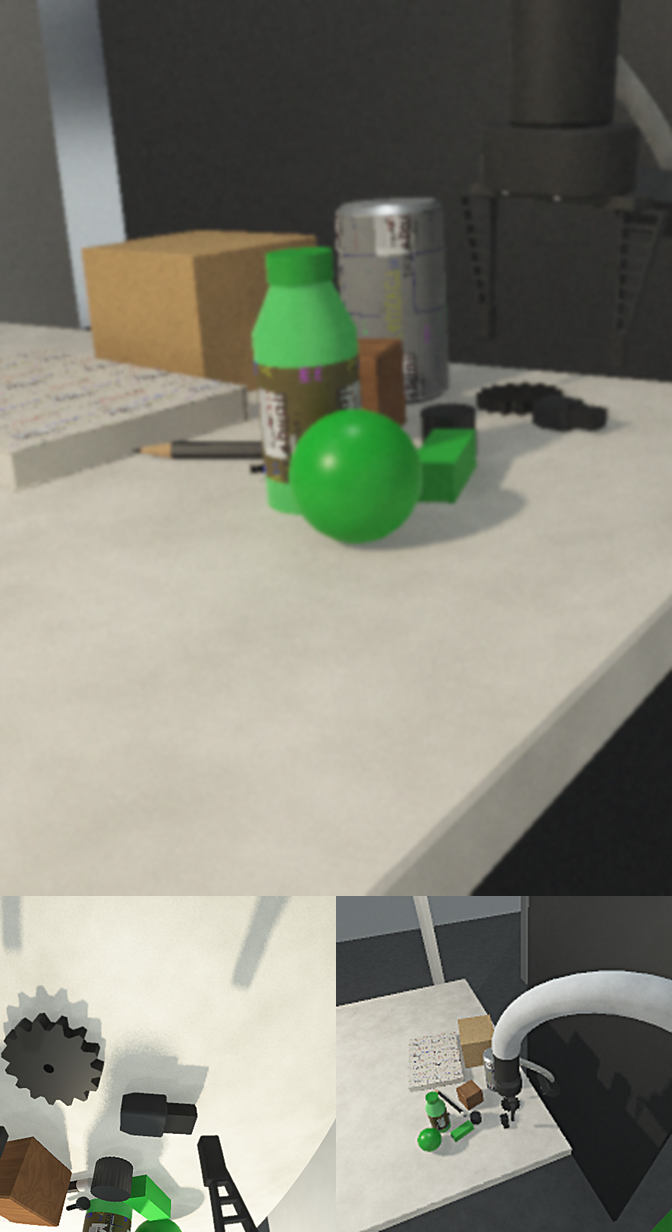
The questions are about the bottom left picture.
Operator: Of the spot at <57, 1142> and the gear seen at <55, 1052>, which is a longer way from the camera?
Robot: The spot at <57, 1142> is further.
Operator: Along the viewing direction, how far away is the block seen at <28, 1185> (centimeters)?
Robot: About 14cm from the camera.
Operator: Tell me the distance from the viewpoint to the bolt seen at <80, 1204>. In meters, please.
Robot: Looks like 0.21m.
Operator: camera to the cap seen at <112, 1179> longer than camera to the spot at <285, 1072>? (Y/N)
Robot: Y
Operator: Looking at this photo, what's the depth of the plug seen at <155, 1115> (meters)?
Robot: 0.13m or so.
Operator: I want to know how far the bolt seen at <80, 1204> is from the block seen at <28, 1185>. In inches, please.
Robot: Somewhere around 4in.
